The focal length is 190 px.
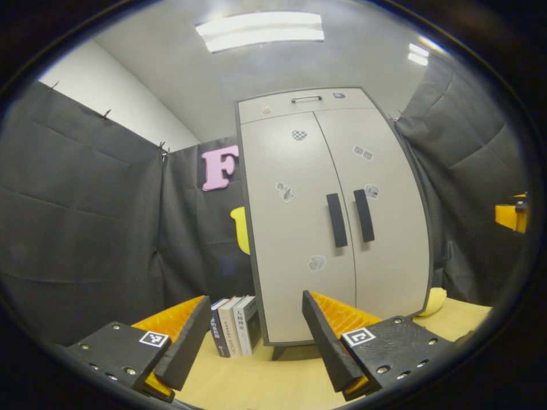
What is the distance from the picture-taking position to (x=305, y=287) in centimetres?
43.6

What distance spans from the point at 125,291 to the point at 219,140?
50.80 inches

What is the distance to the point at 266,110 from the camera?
59.0 centimetres

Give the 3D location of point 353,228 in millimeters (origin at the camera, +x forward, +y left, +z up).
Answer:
(448, -213, -68)

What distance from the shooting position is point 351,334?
2.60 inches

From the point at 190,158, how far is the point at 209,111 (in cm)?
156.0

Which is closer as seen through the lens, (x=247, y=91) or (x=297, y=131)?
(x=297, y=131)

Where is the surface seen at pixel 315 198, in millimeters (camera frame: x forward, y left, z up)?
(485, -114, 20)

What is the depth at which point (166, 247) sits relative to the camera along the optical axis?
1.000 meters

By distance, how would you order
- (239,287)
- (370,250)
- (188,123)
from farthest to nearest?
(188,123)
(239,287)
(370,250)

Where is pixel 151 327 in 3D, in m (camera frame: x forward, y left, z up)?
(0.068, 0.073, -0.087)

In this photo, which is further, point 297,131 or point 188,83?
point 188,83

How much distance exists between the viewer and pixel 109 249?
24.70 inches

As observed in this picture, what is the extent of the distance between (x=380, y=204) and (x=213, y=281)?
98.0cm

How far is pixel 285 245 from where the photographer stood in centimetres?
47.2

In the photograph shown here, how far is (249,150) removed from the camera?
55.7 centimetres

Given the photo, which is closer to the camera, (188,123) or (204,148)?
(204,148)

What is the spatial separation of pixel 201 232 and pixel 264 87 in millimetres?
2169

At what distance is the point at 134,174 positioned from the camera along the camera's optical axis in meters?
0.918

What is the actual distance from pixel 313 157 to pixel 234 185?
2.229ft

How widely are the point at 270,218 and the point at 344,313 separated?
40.3cm

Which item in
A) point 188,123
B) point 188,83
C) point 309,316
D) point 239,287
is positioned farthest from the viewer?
point 188,123

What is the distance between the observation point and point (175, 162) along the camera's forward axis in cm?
119.0
